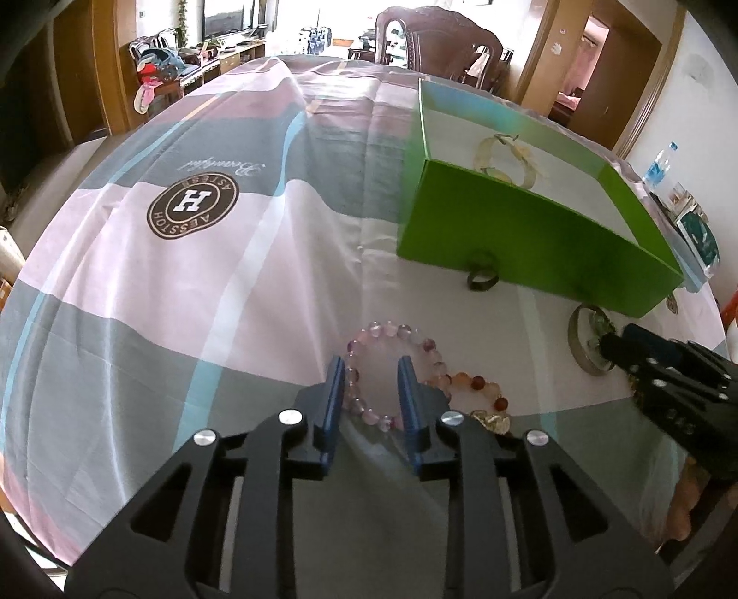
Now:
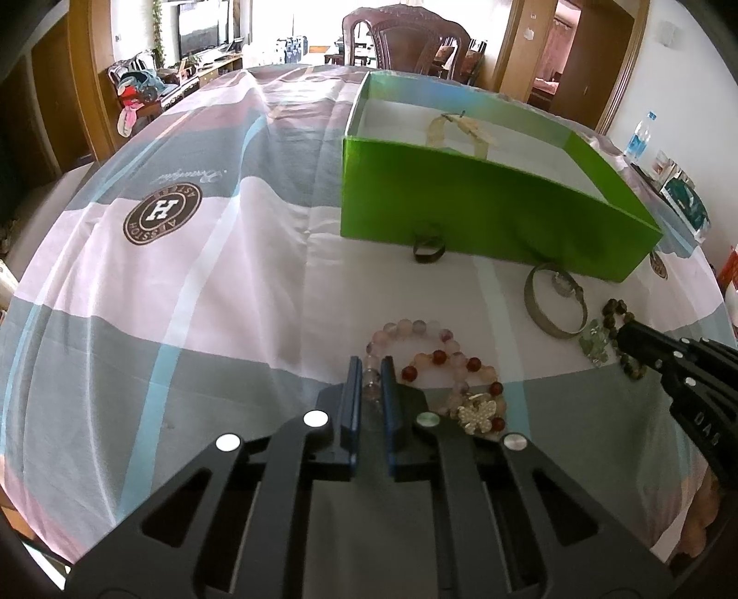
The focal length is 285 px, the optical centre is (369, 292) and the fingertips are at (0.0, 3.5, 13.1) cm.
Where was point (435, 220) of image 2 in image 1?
[489, 249]
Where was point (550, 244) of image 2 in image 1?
[586, 280]
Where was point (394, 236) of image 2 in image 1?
[450, 261]
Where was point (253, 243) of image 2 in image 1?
[303, 255]
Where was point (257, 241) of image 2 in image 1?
[306, 253]
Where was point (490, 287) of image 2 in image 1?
[531, 320]
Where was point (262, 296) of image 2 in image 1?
[315, 318]
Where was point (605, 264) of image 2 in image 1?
[629, 301]
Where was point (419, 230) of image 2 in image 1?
[476, 258]
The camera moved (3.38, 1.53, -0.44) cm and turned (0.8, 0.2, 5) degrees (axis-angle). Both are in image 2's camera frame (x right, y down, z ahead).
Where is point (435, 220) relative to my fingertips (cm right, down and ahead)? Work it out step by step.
In image 1: (489, 249)
Lens distortion: too large to triangulate
Depth by eye: about 17.0 cm
Right of the camera: about 4.1 cm
Down from the camera: about -4.4 cm
From the fingertips = (right, down, depth) - fingertips = (4.1, -4.4, 17.0) - (0.0, 3.5, 13.1) = (4.1, -7.9, 3.9) cm
Would closing now pinch that exact spot? no
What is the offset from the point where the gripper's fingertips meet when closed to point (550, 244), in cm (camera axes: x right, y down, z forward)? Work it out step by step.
In image 1: (586, 280)
Lens distortion: too large to triangulate
Depth by eye: about 17.5 cm
Right of the camera: about 13.2 cm
Down from the camera: about -3.4 cm
From the fingertips = (right, down, depth) - fingertips = (13.2, -3.4, 17.5) - (0.0, 3.5, 13.1) = (13.2, -6.9, 4.4) cm
Would closing now pinch that exact spot? no
